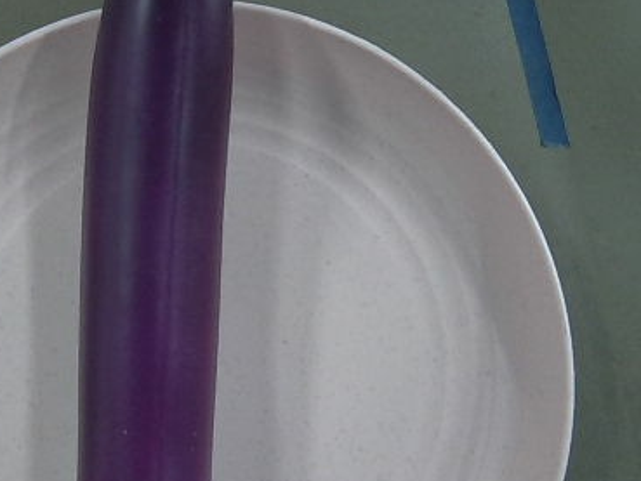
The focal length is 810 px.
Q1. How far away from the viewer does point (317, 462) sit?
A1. 26.4 centimeters

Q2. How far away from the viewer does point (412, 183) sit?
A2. 27.4 centimeters

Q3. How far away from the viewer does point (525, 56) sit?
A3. 29.9 centimeters

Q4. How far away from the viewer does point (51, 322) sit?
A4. 25.4 centimeters

